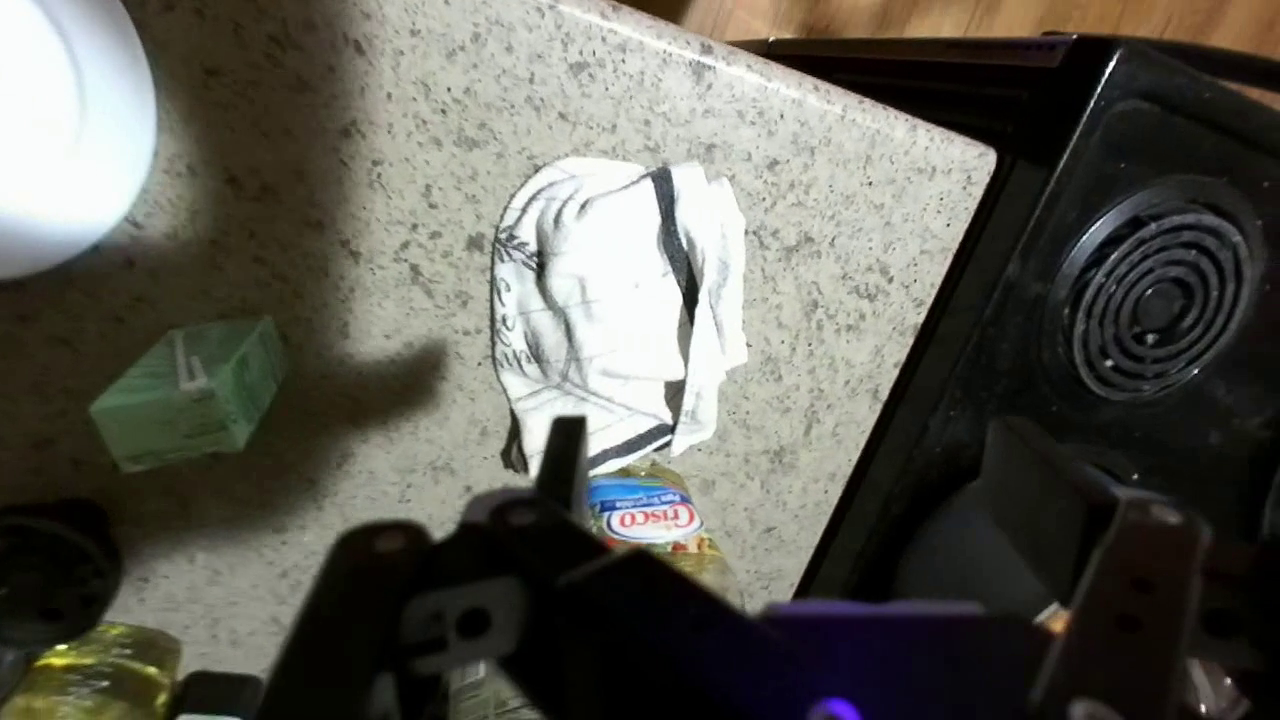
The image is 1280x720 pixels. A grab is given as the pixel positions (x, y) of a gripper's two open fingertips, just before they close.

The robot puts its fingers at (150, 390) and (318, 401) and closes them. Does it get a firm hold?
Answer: No

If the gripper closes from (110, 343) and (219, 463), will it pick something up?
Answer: Yes

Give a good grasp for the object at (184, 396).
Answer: [[144, 338], [225, 462]]

